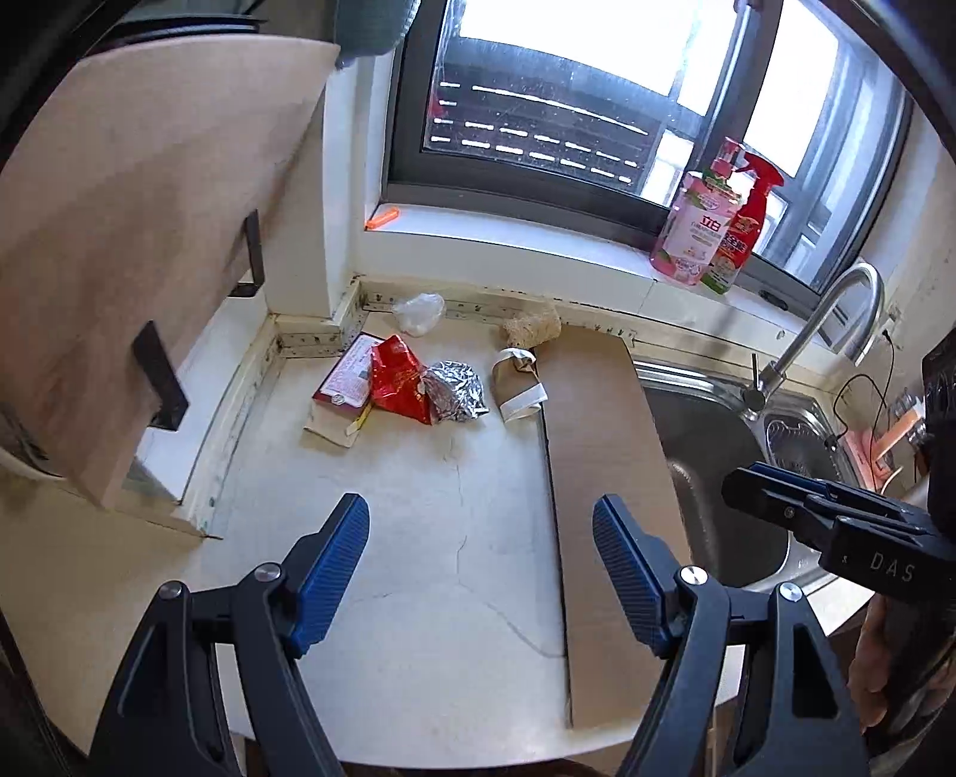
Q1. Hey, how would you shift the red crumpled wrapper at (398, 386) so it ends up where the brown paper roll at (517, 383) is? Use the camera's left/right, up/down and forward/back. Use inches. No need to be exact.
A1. Right: 5 in; up: 0 in; forward: 3 in.

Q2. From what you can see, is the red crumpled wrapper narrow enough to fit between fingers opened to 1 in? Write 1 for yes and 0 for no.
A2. 0

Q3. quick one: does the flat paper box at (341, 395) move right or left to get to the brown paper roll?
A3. Right.

